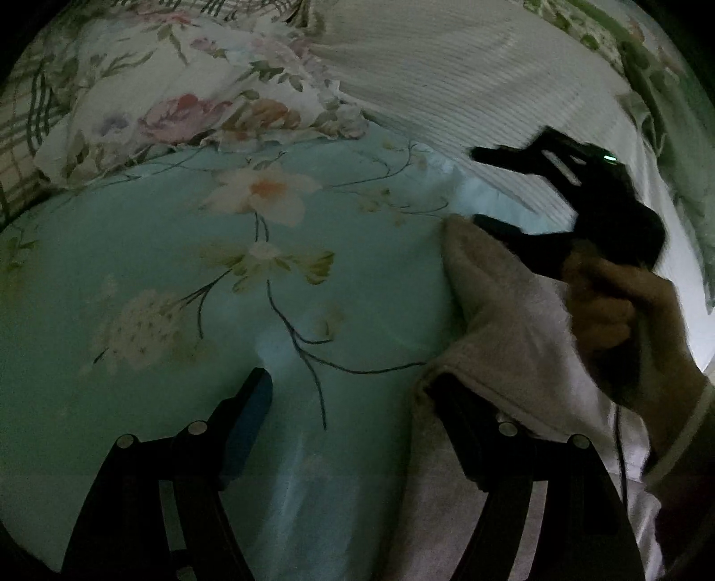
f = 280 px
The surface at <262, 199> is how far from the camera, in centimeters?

20.5 centimeters

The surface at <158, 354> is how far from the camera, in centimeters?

10.3 centimeters

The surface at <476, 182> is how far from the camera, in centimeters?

35.1 centimeters

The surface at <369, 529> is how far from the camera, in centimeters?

8.5 centimeters

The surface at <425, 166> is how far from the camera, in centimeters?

33.0 centimeters

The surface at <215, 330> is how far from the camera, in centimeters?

12.3 centimeters

